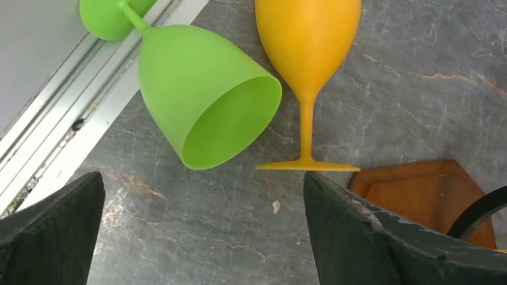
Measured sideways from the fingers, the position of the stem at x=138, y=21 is 5.4 cm left.
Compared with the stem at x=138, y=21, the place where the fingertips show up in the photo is lower.
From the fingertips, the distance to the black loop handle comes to 20.4 cm.
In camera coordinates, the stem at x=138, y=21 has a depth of 31.4 cm.
